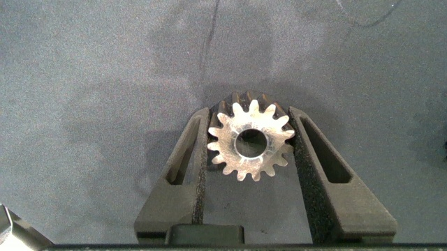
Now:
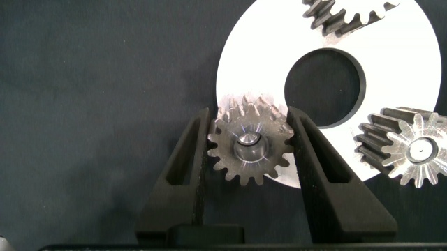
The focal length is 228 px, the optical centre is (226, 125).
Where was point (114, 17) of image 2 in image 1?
out of view
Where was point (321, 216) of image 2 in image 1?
on the gripper
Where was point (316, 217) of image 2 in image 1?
on the gripper
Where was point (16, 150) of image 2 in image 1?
out of view
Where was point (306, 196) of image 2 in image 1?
on the gripper
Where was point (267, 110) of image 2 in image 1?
moved
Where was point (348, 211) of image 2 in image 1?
on the gripper
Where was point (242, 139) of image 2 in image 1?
moved
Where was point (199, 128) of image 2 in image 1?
on the gripper
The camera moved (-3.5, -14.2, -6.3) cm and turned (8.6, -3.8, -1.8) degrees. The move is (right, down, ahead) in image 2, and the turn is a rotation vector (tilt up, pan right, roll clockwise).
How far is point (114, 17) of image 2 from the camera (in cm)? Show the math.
Same point in image 1: out of view, so can't triangulate
Estimated depth ≈ 15.1 cm
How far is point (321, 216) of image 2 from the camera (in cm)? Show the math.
Same point in image 1: it moves with the camera, so can't triangulate
Estimated depth ≈ 7.7 cm
